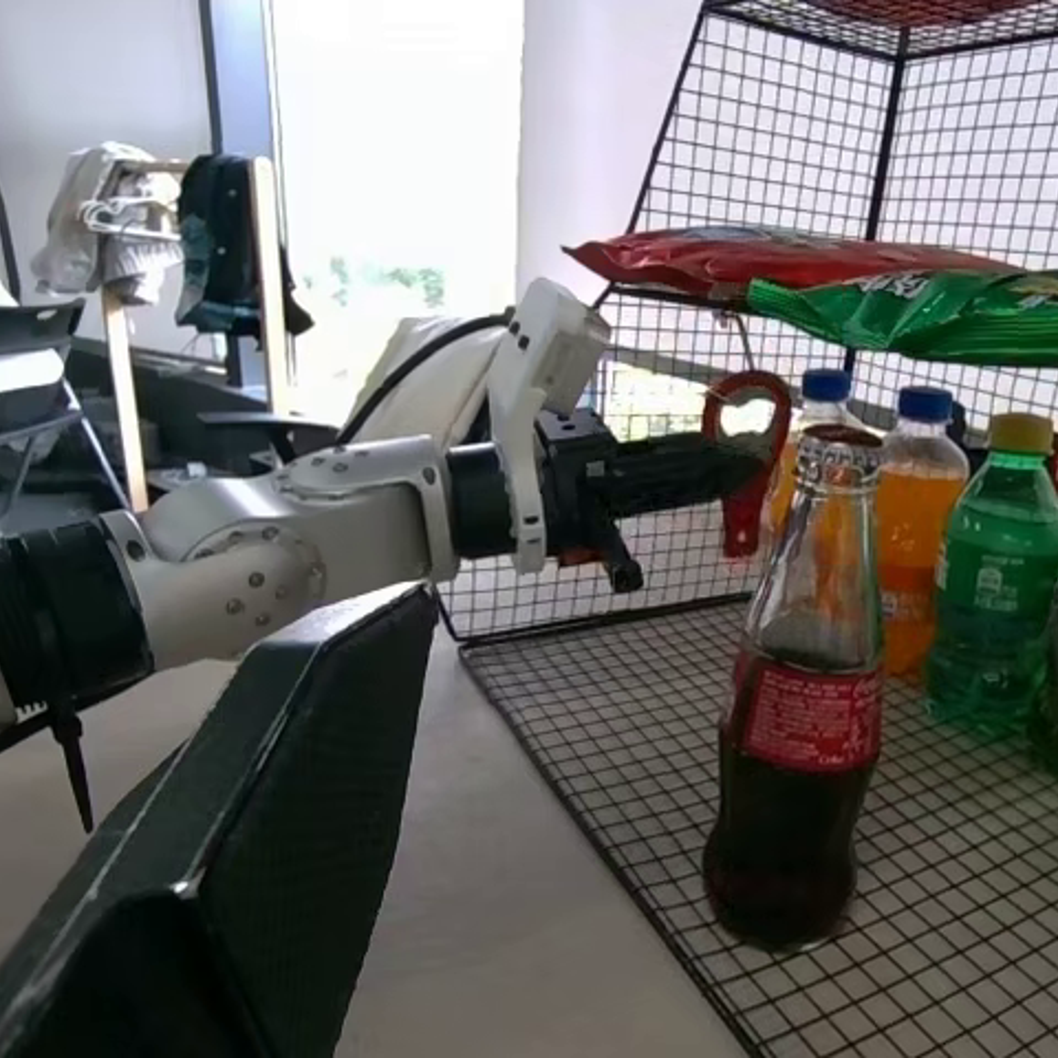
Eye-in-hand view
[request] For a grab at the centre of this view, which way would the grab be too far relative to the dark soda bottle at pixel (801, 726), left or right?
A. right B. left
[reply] B.
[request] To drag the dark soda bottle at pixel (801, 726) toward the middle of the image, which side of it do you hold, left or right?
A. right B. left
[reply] B.
